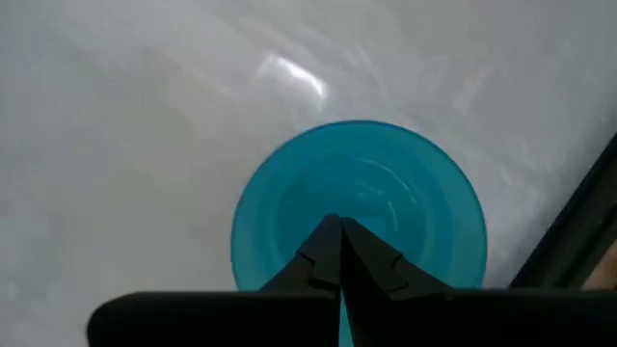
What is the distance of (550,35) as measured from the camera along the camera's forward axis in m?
0.194

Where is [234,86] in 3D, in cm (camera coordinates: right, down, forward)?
(-4.6, -5.5, 19.6)

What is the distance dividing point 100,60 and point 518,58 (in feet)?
0.872

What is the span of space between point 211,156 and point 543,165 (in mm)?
211

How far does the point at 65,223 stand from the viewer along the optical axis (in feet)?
0.662

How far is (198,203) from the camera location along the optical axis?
7.85 inches

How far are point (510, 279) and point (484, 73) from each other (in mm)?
133

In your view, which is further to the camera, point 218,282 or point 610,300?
point 218,282

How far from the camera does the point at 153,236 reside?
20.1cm

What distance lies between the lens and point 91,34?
197 mm

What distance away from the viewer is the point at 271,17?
193mm

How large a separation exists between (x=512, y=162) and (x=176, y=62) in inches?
8.72

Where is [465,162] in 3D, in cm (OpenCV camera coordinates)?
(9.9, -0.7, 19.7)

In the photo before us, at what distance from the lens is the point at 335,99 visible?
19.6 cm

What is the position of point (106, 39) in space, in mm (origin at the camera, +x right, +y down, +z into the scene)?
(-128, -86, 196)

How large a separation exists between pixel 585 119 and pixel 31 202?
14.15 inches

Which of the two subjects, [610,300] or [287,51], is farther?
[287,51]

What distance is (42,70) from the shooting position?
0.198m

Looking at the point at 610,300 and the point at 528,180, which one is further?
the point at 528,180

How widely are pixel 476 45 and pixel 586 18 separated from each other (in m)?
0.068

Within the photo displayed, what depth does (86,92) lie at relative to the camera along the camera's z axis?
0.650 ft
